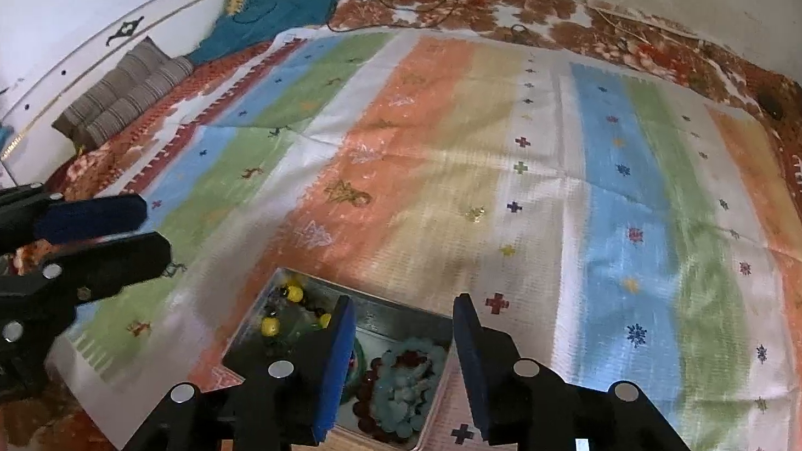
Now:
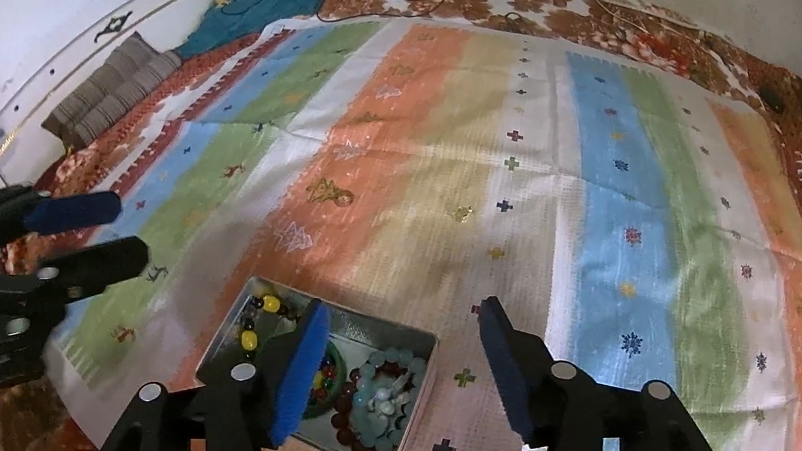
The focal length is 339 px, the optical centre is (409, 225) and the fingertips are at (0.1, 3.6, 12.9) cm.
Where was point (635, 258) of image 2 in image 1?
[637, 255]
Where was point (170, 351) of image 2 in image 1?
[189, 343]
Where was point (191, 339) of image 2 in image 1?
[211, 331]
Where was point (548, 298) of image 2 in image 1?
[558, 292]
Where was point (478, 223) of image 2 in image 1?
[489, 223]
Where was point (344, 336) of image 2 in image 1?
[364, 328]
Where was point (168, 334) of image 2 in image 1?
[187, 327]
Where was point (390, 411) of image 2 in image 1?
[410, 397]
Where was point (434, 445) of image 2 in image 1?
[453, 430]
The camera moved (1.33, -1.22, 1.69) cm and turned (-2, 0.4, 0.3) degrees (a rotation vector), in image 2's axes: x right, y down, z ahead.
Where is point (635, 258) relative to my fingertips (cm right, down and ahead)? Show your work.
Match in image 1: (637, 255)
Lens distortion: noticeable, but triangulation still works here
Corrected for the turn = (637, 255) rotated by (2, -0.4, -0.3) degrees = (633, 242)
Disparity in y = 242 - 258 = -16 px
Pixels from centre = 242 - 225 = 17 px
Depth = (focal length * move down - pixels from centre * move ahead) / disparity = (339 * (-1.22) - 17 * 1.69) / (-16) = (-413.58 - 28.73) / (-16) = -442.31 / (-16) = 27.6 cm
Right of the camera ~ 22.1 cm
Down from the camera ~ 3.2 cm
Offset = (right, down, depth) - fingertips = (22.1, 3.2, 27.6) - (0.1, 3.6, 12.9) = (22.0, -0.4, 14.7) cm
If I closed now, would that point be between the fingertips? no
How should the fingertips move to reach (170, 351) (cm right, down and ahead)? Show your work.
Match in image 1: (189, 343)
Lens distortion: too large to triangulate
Depth by eye ~ 23.6 cm
Right of the camera ~ -21.8 cm
Down from the camera ~ 11.5 cm
Offset = (right, down, depth) - fingertips = (-21.8, 11.5, 23.6) - (0.1, 3.6, 12.9) = (-21.9, 7.9, 10.7) cm
If I closed now, would that point be between the fingertips? no
